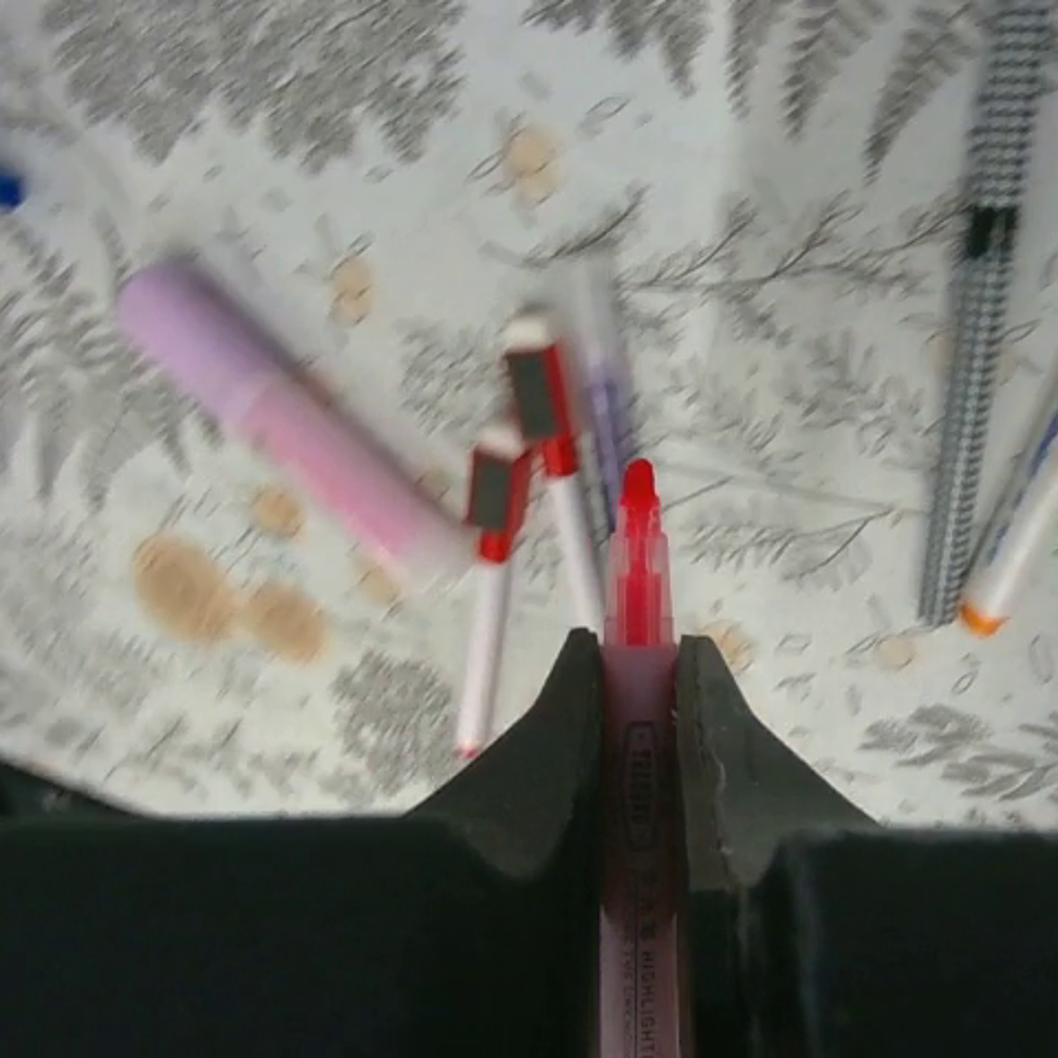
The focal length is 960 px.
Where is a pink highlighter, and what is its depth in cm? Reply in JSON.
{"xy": [192, 331], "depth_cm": 25.0}
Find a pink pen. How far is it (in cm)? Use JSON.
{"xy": [633, 682], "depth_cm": 11.9}
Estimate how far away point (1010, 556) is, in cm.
20.9
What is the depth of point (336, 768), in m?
0.328
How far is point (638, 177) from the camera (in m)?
0.214
